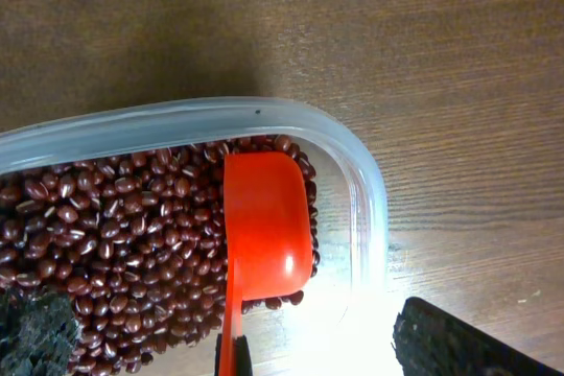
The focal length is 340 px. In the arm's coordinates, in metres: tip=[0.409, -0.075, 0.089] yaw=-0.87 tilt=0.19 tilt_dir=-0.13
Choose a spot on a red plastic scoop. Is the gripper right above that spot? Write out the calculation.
Red plastic scoop: pixel (266, 214)
Going straight down, the gripper lands at: (222, 233)
Error right in the picture ≈ 0.014 m
Error up in the picture ≈ 0.015 m
Picture right, in the arm's axes = (cos(yaw), sin(yaw)) = (cos(-0.87), sin(-0.87)) = (0.645, -0.764)
Picture up, in the arm's axes = (-sin(yaw), cos(yaw)) = (0.764, 0.645)
Move = error right × picture right + error up × picture up = 0.014 × (0.645, -0.764) + 0.015 × (0.764, 0.645) = (0.020, -0.001) m
New position = tip + move = (0.409, -0.075) + (0.020, -0.001) = (0.429, -0.076) m
Distance to move = √(0.020² + (-0.001)²) = 0.02002 m
Lined up (within 0.02 m)? 0.02002 ≥ 0.02, so no
